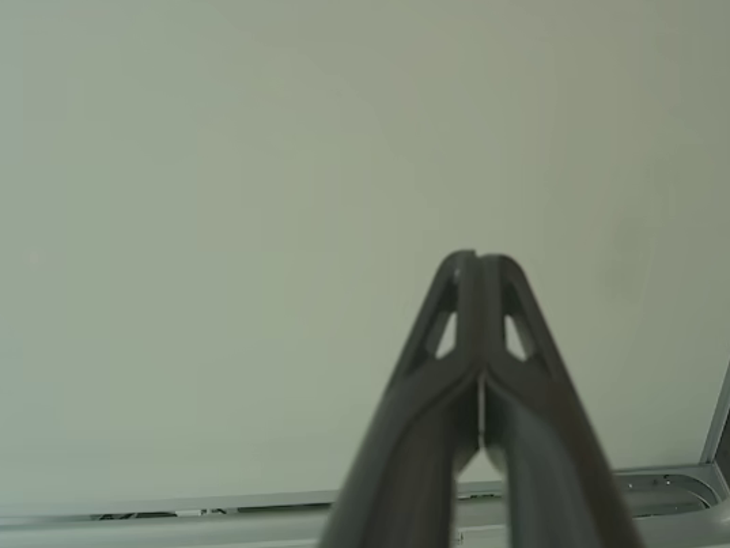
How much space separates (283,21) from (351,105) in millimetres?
97

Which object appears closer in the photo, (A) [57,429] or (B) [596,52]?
(B) [596,52]

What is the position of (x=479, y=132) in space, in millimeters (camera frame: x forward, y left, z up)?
(636, -113, 138)

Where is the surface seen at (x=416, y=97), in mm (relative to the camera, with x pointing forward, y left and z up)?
(621, -50, 168)

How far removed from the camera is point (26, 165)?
2.194ft

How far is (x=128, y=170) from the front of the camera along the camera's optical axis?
2.200ft

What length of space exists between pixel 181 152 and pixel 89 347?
272mm

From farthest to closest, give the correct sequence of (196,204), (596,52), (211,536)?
1. (211,536)
2. (196,204)
3. (596,52)

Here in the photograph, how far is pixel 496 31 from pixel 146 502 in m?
0.760

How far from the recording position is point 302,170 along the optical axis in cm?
66.9

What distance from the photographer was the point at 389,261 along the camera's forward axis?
2.383 ft

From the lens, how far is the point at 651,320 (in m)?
0.755

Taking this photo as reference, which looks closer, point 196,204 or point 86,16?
point 86,16

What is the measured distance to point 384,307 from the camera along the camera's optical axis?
761mm

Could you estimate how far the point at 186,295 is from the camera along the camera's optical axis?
754 millimetres

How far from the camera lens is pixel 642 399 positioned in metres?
0.828

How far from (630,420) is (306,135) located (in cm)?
55.8

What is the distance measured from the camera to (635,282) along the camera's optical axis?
72.7 centimetres

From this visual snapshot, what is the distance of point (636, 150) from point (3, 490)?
0.895m

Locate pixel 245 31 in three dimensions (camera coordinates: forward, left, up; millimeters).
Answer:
(595, 105, 216)

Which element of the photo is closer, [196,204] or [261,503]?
[196,204]

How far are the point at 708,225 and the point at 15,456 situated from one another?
0.879 metres

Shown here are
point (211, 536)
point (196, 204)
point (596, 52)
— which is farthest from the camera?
point (211, 536)
